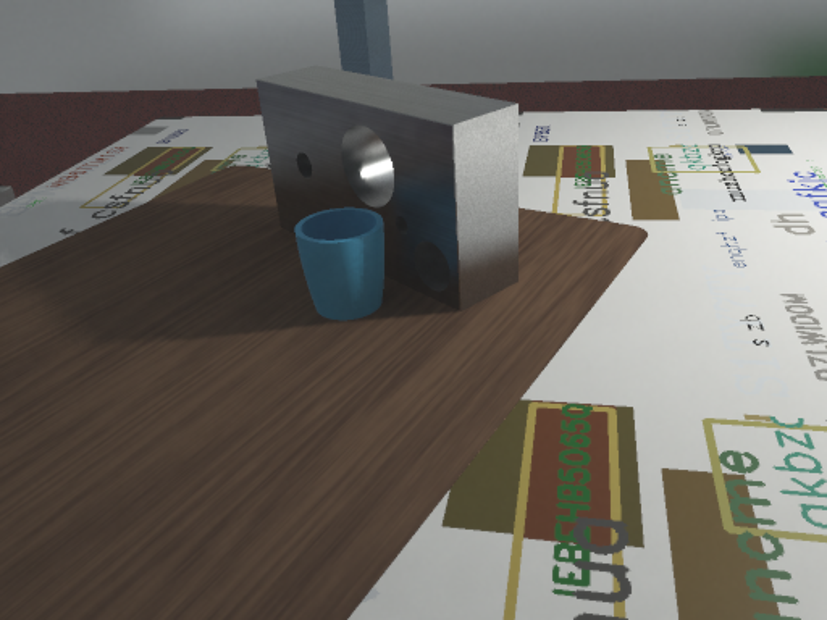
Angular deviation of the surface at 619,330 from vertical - 90 deg
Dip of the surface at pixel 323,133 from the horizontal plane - 90 deg
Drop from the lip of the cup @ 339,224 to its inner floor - 0.046 m
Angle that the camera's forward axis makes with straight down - 61 deg
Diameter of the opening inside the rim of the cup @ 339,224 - 0.040 m
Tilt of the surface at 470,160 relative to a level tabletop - 90 deg
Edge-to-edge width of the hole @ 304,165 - 0.017 m
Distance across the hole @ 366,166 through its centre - 0.047 m
